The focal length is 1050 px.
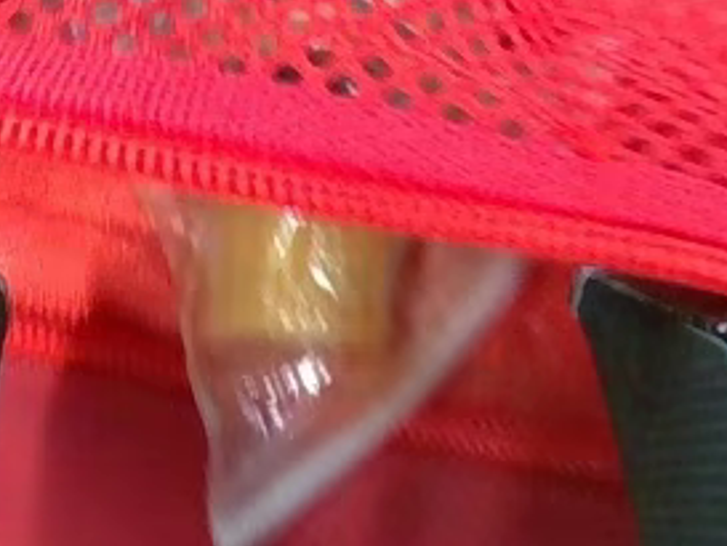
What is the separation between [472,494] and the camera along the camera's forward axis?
119mm

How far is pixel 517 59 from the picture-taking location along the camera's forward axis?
112 mm

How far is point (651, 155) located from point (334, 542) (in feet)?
0.17

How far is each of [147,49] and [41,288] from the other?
0.03 meters

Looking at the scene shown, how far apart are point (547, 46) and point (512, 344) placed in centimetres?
3.2

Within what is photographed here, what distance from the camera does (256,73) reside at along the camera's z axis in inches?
4.07

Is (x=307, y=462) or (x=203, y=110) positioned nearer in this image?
(x=203, y=110)

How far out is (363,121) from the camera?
97 mm

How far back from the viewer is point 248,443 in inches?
4.45

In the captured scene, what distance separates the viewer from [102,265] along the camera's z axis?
0.389ft

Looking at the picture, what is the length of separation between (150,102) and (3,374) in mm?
48

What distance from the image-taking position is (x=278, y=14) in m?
0.11

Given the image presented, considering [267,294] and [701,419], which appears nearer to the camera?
[701,419]

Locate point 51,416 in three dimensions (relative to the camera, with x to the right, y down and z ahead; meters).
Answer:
(-0.036, 0.017, 0.118)

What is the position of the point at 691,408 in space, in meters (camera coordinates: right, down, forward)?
(0.024, 0.010, 0.085)

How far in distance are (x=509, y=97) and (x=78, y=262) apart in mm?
52

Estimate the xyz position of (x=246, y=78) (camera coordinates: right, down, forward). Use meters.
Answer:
(-0.012, -0.019, 0.100)

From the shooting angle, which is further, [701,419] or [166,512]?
[166,512]

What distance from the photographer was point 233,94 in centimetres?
9.3

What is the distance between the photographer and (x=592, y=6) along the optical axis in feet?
0.39
